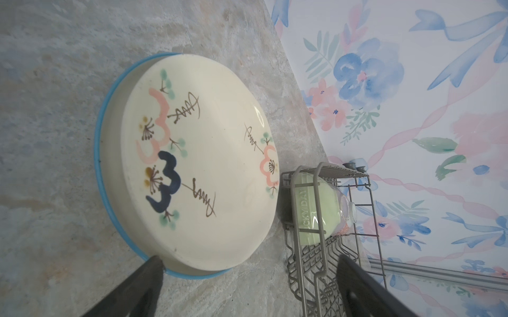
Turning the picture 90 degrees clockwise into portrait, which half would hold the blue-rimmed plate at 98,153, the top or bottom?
Top.
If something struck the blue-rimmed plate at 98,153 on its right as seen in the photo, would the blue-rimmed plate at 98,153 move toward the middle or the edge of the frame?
The edge.
